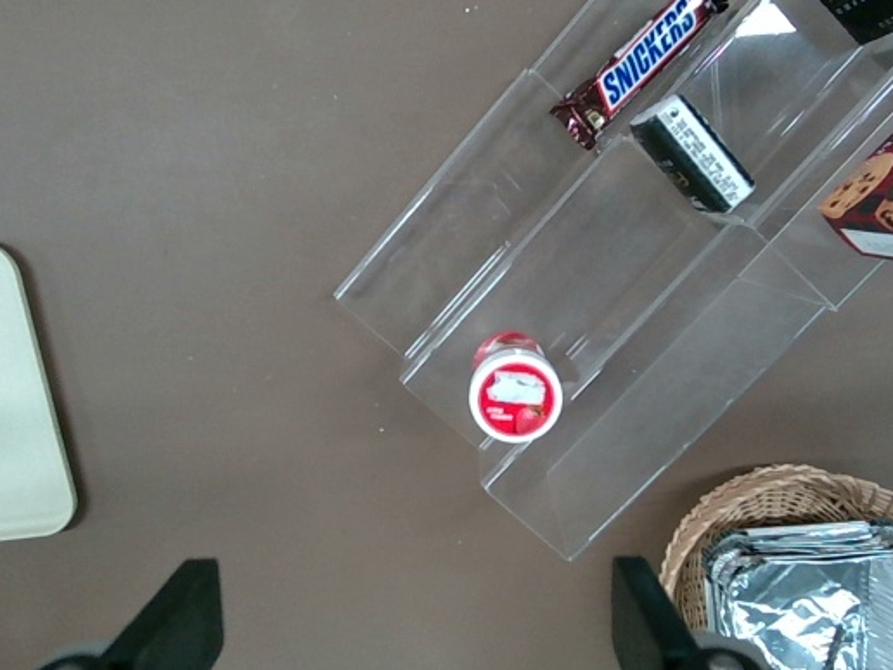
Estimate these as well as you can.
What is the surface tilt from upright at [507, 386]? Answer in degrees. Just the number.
89

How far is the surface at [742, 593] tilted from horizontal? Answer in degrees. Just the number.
31

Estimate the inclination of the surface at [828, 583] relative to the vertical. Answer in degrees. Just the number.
88

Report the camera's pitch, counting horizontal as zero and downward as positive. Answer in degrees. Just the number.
79

